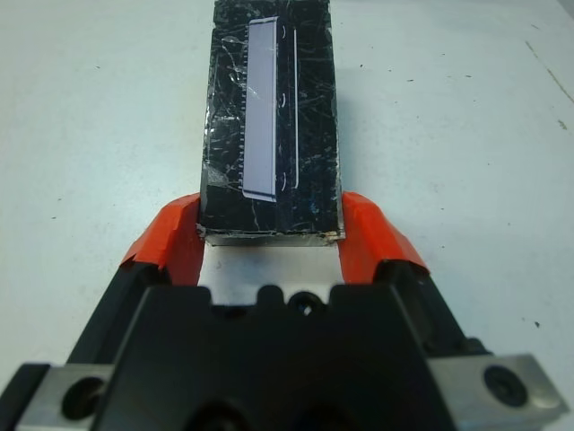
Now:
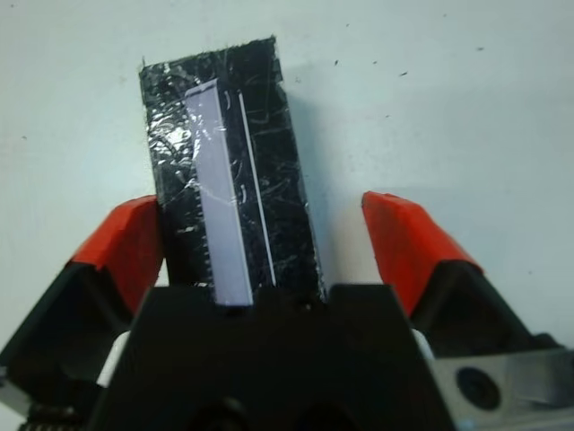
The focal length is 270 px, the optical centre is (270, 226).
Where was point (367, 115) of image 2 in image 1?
[384, 103]
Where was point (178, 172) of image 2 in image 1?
[231, 74]
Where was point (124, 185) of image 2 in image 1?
[168, 115]
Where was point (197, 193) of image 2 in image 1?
[244, 92]
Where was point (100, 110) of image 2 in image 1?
[166, 64]
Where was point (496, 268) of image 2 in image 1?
[489, 229]
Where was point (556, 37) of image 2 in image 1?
[535, 81]
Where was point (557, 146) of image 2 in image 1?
[537, 149]
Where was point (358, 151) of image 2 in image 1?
[374, 125]
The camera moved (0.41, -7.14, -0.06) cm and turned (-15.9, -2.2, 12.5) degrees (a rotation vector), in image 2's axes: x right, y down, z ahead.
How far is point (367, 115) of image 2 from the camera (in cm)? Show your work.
Match in image 1: (384, 103)
Lens distortion: small
Corrected for the turn = (384, 103) rotated by (15.9, 2.2, -12.5) degrees = (377, -38)
Shift in y = -38 - 115 = -153 px
Pixels from centre = -38 - 226 = -264 px
Depth = (focal length * move down - pixels from centre * move ahead) / shift = (270 * (-7.14) - (-264) * (-0.06)) / (-153) = (-1927.8 - 15.84) / (-153) = -1943.64 / (-153) = 12.7 cm
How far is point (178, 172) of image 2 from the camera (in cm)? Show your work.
Match in image 1: (231, 74)
Lens distortion: small
Corrected for the turn = (231, 74) rotated by (15.9, 2.2, -12.5) degrees = (186, -29)
Shift in y = -29 - 172 = -201 px
Pixels from centre = -29 - 226 = -255 px
Depth = (focal length * move down - pixels from centre * move ahead) / shift = (270 * (-7.14) - (-255) * (-0.06)) / (-201) = (-1927.8 - 15.3) / (-201) = -1943.1 / (-201) = 9.7 cm
